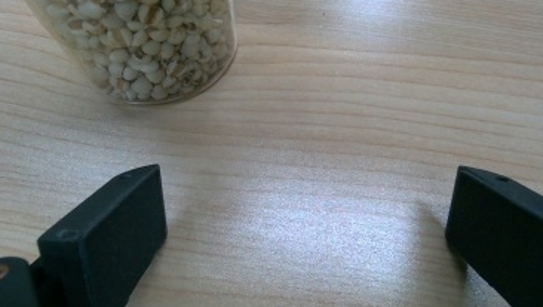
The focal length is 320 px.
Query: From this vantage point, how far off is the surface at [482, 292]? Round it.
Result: Approx. 9 cm
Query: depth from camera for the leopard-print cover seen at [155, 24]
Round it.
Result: This photo doesn't show any leopard-print cover.
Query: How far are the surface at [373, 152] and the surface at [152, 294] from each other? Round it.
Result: Approx. 8 cm
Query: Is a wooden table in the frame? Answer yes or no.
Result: Yes
